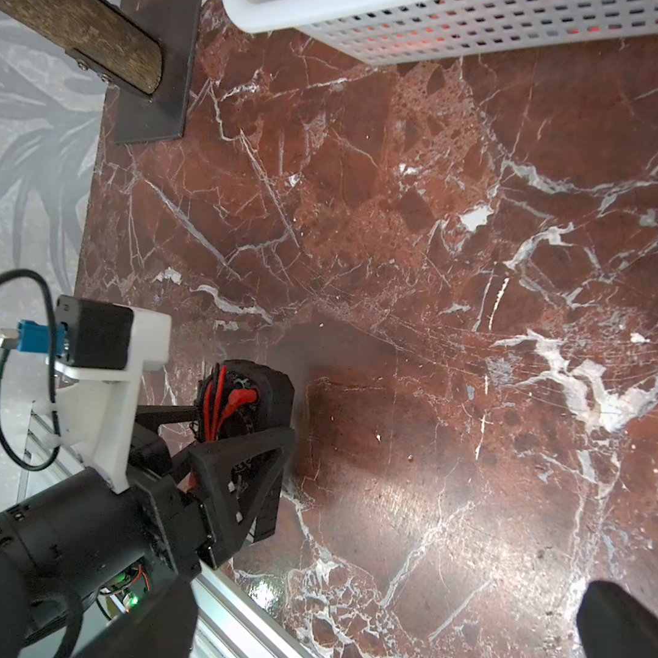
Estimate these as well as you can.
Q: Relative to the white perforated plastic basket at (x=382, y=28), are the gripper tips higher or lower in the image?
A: In the image, the gripper tips appear lower than the white perforated plastic basket at (x=382, y=28).
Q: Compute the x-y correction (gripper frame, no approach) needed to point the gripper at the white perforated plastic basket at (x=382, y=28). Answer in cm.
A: Move the gripper 0.2 cm left and 14.3 cm up.
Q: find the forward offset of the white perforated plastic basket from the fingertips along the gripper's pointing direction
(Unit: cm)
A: The white perforated plastic basket: 23.3 cm.
